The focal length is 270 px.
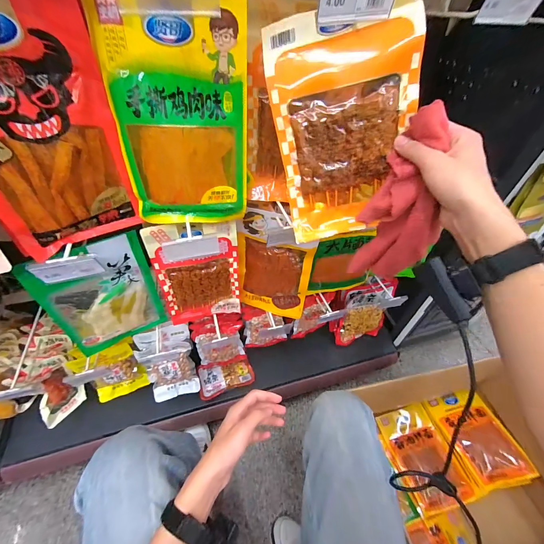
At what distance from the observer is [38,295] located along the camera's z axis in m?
0.417

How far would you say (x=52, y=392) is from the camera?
0.653m

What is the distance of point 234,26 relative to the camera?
0.307m

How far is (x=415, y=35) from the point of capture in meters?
0.280

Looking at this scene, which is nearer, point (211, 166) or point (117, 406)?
point (211, 166)

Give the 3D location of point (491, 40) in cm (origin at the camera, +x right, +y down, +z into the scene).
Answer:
(43.3, -45.6, 55.0)

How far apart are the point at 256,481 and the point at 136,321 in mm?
608

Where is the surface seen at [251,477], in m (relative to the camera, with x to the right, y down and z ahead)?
(-0.061, 0.618, 0.780)

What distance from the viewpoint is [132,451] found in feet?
1.191

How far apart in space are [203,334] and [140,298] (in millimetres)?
203

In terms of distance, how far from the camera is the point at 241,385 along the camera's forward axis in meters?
0.807

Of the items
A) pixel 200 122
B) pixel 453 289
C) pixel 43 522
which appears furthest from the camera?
pixel 43 522

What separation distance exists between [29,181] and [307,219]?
13.68 inches

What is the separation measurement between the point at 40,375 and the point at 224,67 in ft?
2.493

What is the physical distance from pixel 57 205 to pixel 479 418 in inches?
45.34

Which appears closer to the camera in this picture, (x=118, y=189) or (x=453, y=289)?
(x=453, y=289)

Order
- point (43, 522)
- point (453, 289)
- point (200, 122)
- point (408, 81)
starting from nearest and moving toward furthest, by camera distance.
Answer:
point (453, 289) < point (408, 81) < point (200, 122) < point (43, 522)

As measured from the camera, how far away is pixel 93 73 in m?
0.320

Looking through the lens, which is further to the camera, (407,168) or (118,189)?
(118,189)

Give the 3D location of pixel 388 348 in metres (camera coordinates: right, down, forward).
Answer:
(0.422, 0.279, 0.963)

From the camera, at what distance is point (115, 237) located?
17.60 inches

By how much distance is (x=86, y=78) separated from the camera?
0.317 meters

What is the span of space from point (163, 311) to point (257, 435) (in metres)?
0.332
